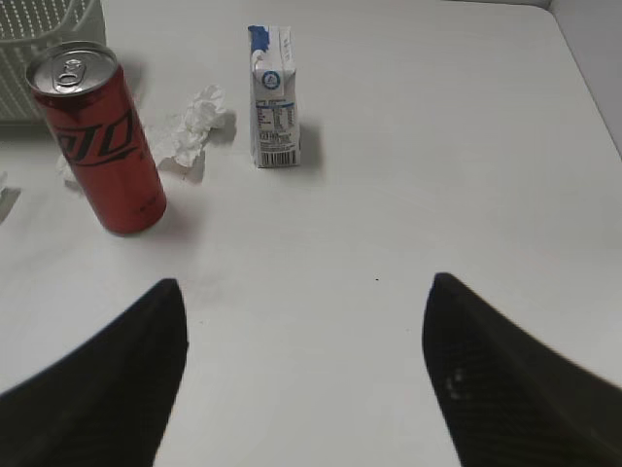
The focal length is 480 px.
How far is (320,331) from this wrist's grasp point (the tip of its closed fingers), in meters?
0.219

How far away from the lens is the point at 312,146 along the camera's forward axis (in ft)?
1.472

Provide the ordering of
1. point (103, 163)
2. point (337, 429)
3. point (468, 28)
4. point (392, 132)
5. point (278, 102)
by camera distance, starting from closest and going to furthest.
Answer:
1. point (337, 429)
2. point (103, 163)
3. point (278, 102)
4. point (392, 132)
5. point (468, 28)

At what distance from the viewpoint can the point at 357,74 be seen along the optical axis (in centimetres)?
52.0

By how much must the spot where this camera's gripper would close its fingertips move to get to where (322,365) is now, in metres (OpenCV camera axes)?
(0.007, 0.074, 0.197)

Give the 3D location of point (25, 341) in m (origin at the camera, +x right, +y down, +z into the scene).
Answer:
(-0.193, 0.084, 0.324)

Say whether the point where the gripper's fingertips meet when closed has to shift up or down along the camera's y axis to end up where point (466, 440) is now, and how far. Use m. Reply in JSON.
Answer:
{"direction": "down", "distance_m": 0.020}

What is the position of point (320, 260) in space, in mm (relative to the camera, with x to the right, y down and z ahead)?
(6, 34, 370)

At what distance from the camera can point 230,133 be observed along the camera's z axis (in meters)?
0.457

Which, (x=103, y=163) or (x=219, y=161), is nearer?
(x=103, y=163)

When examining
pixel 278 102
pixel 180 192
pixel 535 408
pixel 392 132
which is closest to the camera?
pixel 535 408

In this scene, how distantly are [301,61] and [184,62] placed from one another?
12.9 cm

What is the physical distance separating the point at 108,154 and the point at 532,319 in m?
0.313

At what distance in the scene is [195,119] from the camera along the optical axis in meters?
0.434

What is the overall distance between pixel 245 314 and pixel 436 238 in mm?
164

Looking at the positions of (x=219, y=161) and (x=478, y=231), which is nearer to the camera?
(x=478, y=231)

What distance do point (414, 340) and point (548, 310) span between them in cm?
10.3

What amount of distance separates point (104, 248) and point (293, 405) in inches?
7.44

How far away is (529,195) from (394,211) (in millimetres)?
121

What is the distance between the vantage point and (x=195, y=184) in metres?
0.415

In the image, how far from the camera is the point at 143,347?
9.2 centimetres

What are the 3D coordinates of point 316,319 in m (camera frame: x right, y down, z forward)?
(0.002, 0.074, 0.339)

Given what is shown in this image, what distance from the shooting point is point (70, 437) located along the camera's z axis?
0.211ft

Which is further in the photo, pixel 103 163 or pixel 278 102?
pixel 278 102

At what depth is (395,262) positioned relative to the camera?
1.217 ft

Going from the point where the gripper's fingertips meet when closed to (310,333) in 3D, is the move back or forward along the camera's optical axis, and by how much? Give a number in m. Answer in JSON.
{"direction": "forward", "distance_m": 0.211}

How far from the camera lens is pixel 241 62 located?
527 mm
